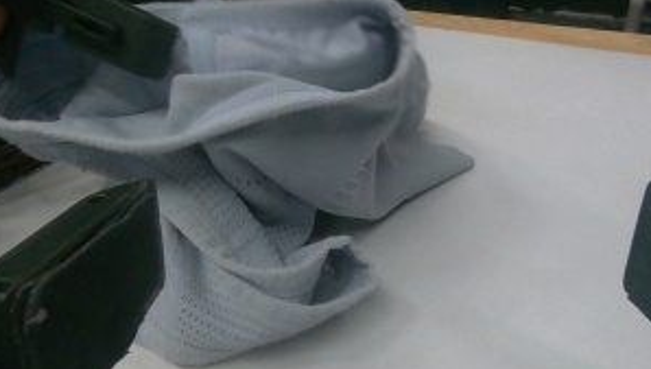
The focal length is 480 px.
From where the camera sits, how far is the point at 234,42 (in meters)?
0.204

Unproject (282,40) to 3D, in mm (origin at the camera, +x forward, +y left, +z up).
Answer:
(209, 19, 64)

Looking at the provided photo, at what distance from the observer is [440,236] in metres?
0.250

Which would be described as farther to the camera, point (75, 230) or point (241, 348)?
point (241, 348)

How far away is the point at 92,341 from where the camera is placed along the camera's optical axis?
0.228ft

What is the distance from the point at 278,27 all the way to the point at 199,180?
76 millimetres

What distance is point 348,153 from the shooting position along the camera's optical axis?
21.2 cm

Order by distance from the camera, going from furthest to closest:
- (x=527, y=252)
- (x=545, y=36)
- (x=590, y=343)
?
(x=545, y=36), (x=527, y=252), (x=590, y=343)

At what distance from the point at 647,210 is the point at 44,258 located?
0.306ft

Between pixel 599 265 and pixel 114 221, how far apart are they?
21.8 cm

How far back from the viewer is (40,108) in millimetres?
219

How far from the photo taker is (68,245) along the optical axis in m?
0.067

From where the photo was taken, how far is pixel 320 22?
210 millimetres

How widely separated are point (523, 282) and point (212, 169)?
0.152 m

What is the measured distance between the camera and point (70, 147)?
19.4 centimetres

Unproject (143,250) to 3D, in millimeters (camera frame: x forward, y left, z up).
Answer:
(81, 31, -11)

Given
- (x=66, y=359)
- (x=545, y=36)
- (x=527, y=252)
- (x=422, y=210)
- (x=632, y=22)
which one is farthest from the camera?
(x=632, y=22)

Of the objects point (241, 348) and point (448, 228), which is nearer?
point (241, 348)

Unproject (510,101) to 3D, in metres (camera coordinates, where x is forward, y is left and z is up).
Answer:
(0.346, -0.138, 0.062)

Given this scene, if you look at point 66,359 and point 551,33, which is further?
point 551,33

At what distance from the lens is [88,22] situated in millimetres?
184

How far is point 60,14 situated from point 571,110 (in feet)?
1.014

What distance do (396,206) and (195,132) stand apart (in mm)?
129
